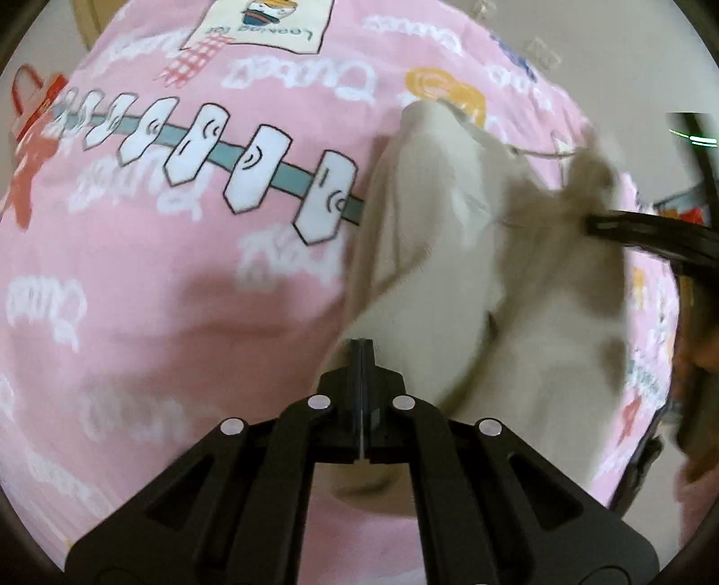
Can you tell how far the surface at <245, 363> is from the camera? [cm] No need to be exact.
About 17 cm
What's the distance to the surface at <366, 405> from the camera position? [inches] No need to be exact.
About 3 in
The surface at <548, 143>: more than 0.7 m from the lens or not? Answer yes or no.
No
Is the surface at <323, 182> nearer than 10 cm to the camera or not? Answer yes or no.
No
